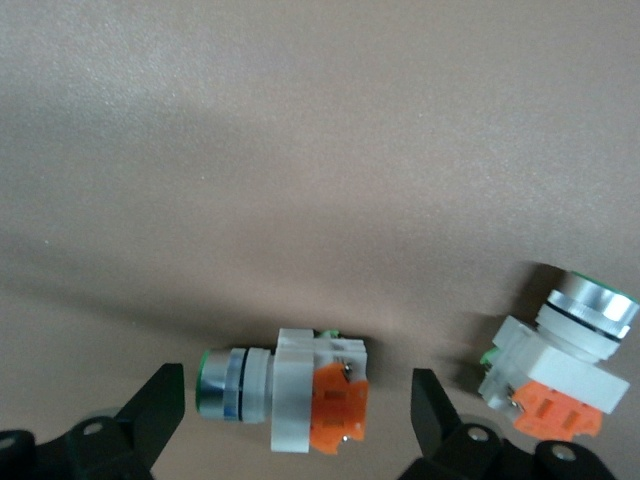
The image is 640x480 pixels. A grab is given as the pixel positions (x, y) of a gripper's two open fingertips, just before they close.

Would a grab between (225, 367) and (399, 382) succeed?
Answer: No

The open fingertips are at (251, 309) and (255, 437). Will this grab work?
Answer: Yes

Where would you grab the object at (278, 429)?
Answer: [[189, 361], [376, 363]]

